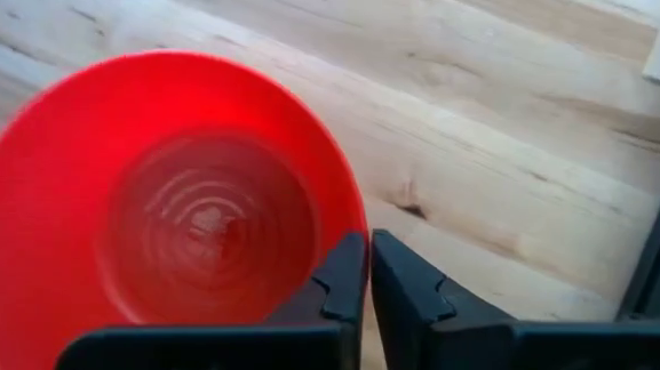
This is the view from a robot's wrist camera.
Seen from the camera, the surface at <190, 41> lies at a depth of 0.161 m.
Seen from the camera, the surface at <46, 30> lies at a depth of 0.164 m.
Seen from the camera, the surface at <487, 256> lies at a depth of 0.152 m.
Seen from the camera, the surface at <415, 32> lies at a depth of 0.156 m.
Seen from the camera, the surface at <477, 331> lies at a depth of 0.044 m.
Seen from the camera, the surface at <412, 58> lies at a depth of 0.156 m.
